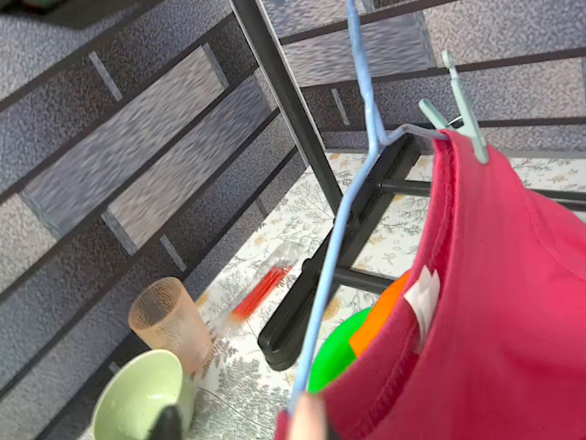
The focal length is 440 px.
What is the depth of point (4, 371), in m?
0.564
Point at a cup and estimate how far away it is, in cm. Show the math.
Location: (167, 321)
Opposite edges: (142, 291), (208, 357)
Apparent span = sqrt((208 - 142)^2 + (357 - 291)^2) = 93 px
Physical span: about 11.5 cm
Distance = focal length * physical span / apparent span = 440 * 11.5 / 93 = 54.4 cm
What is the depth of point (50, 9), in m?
0.106
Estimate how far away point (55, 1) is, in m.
0.104
